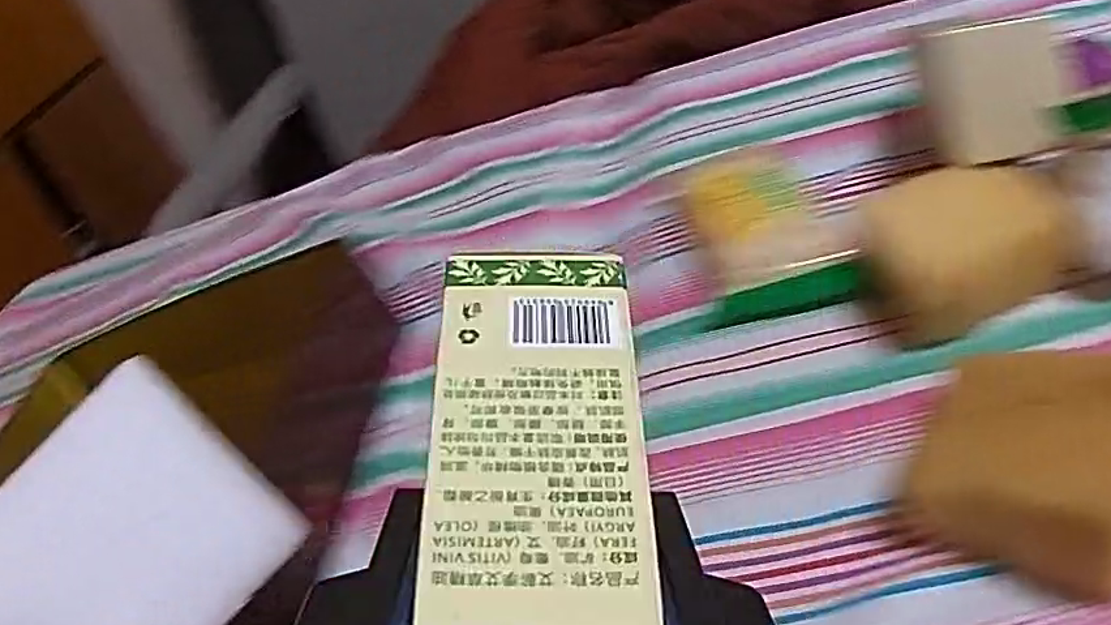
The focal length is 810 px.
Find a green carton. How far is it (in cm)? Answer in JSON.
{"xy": [531, 457], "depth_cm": 10.7}
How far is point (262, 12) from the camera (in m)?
1.172
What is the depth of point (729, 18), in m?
0.565
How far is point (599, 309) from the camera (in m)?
0.123
